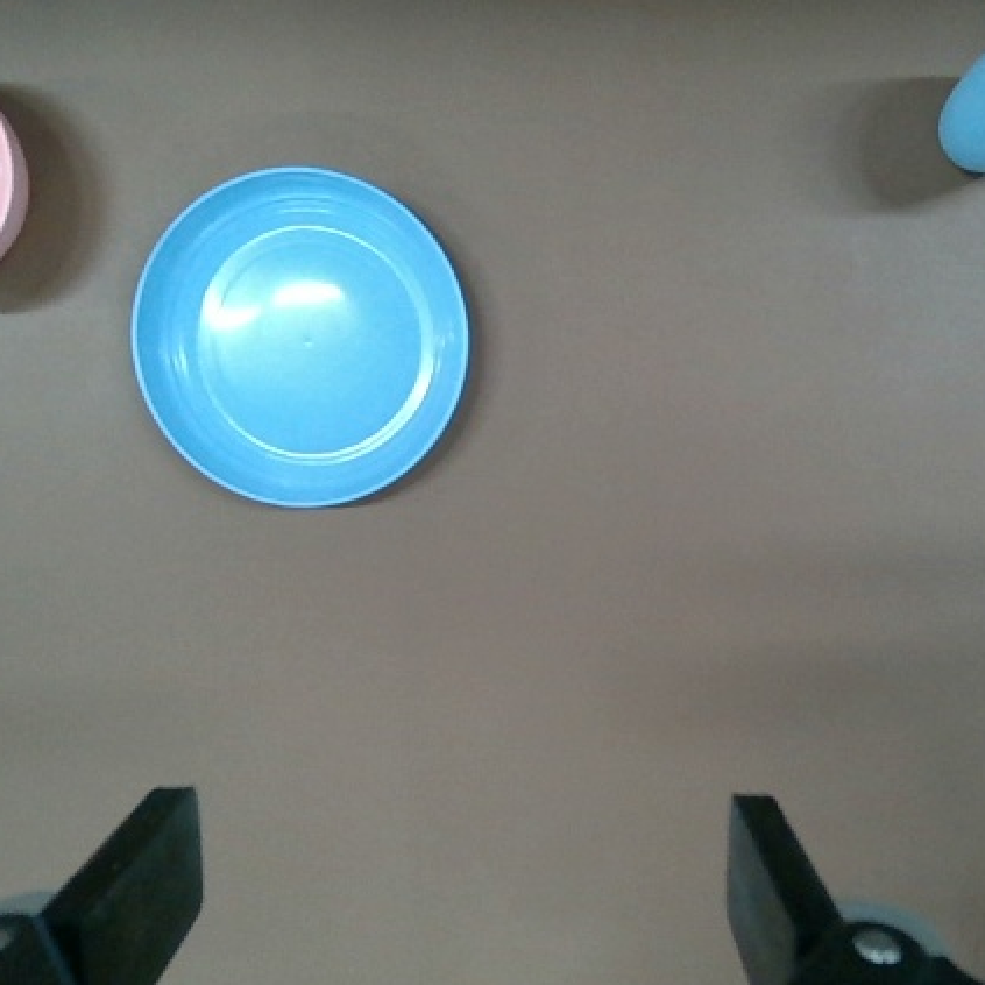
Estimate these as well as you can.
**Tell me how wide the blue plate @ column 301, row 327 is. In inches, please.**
8 in

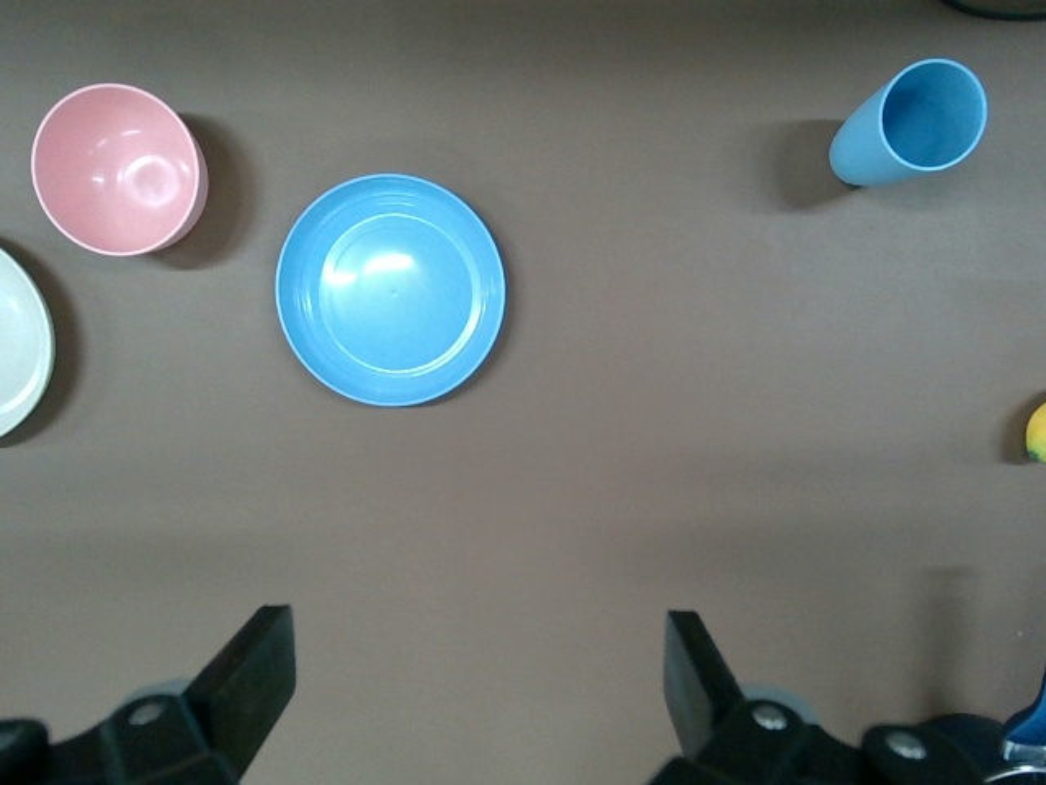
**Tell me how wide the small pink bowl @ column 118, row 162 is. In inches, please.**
5 in

